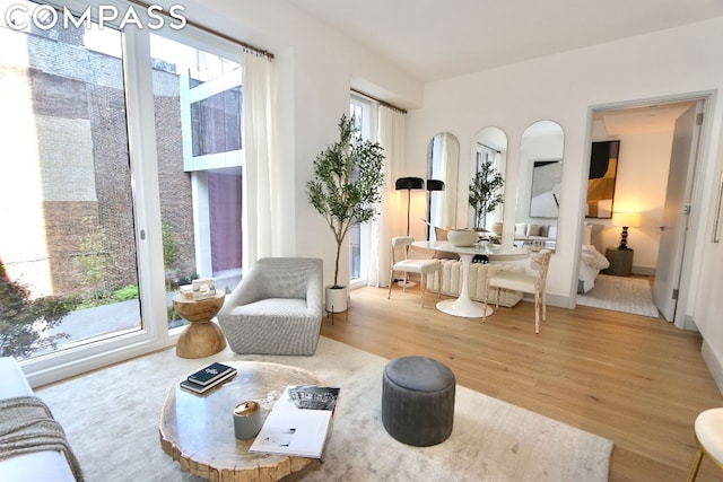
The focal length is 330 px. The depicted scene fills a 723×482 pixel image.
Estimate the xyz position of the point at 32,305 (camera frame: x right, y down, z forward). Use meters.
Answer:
(-2.27, 0.44, 2.29)

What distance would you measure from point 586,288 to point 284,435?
4.85 m

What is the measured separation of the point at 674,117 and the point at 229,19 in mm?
6396

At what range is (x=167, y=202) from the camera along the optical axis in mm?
2893

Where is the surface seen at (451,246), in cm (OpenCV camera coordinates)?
(100, 6, 371)

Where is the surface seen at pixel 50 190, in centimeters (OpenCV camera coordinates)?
(-217, -35, 231)

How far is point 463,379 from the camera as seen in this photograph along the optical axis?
2.43 meters

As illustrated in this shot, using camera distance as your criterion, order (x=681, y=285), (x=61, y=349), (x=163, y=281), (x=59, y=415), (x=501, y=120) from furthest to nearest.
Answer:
(x=501, y=120) → (x=681, y=285) → (x=163, y=281) → (x=61, y=349) → (x=59, y=415)

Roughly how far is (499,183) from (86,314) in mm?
4658

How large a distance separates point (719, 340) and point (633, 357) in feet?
1.83

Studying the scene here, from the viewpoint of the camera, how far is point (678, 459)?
1699 millimetres

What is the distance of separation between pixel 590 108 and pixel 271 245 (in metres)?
3.94

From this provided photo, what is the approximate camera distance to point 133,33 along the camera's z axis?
8.34 ft

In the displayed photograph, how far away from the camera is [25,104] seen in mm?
2180

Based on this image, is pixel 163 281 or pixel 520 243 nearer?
pixel 163 281

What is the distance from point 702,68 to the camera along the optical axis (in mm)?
3268

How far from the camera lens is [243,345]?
2686mm

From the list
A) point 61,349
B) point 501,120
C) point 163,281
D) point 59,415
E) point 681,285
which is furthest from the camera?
point 501,120

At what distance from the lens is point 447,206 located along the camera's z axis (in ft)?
16.4

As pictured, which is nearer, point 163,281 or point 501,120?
point 163,281

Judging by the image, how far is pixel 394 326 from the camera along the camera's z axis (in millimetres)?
3457

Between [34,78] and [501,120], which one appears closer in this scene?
[34,78]

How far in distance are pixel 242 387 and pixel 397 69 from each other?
425cm
